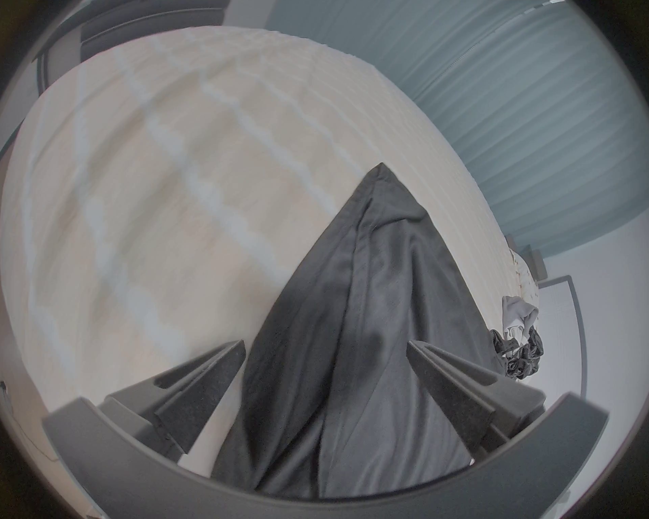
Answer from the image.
How far is the point at <201, 186> from where the picture was taken in millimeters?
approx. 100 mm

is the camera less than 300 mm away from the point at <338, 220>
(yes/no)
yes

How much farther than the point at <225, 146> is the point at <455, 343> from the camera in millimeters?
approx. 68 mm

Which of these is closer to the viewer: the point at <224, 379> or the point at <228, 233>?
the point at <224, 379>

distance from camera to the point at <415, 395> in millimeters?
approx. 130 mm

